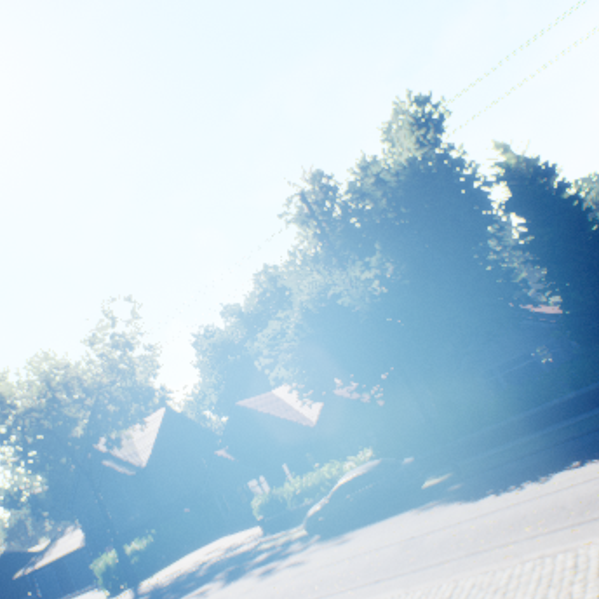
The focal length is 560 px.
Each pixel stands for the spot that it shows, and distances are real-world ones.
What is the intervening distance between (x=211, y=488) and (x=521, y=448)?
2533cm

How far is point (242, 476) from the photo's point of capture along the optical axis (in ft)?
125

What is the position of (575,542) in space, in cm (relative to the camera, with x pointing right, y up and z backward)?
(466, -424, -1024)

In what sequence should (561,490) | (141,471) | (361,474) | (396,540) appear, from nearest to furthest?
(561,490) < (396,540) < (361,474) < (141,471)

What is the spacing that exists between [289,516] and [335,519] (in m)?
6.61

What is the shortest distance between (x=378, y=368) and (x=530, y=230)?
8.26m

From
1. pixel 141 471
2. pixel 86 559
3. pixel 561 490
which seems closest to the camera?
pixel 561 490

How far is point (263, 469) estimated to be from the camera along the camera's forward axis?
38728 mm

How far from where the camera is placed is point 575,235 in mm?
23848

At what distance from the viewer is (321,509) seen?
20802 millimetres

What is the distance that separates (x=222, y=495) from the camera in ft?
132

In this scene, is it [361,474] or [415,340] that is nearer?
[361,474]

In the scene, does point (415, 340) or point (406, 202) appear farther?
point (415, 340)

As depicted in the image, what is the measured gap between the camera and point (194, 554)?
33872mm

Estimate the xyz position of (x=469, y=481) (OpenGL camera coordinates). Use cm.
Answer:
(542, -606, -1909)

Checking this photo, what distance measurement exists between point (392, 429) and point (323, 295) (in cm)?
1257

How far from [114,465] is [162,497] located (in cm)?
472

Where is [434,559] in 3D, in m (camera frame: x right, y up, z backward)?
(2.87, -5.76, -12.55)

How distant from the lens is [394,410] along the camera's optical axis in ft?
114

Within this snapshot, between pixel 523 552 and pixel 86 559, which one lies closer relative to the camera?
pixel 523 552

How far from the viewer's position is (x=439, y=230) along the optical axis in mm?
22488

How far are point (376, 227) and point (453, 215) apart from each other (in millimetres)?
3658

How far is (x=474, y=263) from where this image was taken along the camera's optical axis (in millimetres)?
23655
